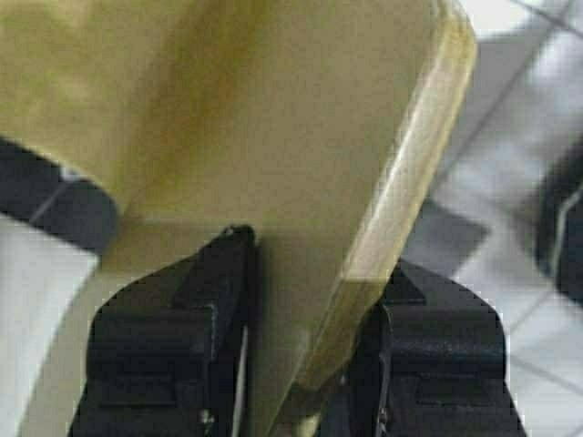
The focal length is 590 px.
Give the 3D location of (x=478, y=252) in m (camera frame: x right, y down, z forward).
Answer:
(0.276, 0.082, 1.010)

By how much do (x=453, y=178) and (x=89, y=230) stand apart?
59.5cm

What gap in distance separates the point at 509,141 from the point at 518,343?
0.439 meters

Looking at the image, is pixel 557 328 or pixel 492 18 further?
pixel 557 328

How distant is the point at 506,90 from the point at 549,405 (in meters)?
0.712

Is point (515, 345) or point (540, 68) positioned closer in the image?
point (540, 68)

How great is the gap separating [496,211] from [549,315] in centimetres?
25.9

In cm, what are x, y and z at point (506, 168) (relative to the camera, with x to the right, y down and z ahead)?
(29.3, -5.6, 91.4)

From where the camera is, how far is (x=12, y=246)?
862 mm

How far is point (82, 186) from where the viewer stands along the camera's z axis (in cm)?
101.8

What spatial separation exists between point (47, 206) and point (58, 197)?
31mm

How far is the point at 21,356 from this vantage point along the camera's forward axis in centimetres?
74.9

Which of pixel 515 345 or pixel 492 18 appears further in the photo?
pixel 515 345

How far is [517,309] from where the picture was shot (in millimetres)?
1073

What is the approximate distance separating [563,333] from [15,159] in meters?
1.022

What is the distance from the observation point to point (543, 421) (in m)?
1.232

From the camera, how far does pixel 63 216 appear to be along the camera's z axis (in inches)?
37.35

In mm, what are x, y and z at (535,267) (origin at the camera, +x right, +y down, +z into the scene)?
(376, 108, 1014)

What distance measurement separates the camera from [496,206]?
37.55 inches

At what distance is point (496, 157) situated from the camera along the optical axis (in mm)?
905

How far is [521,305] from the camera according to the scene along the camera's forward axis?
1066 mm
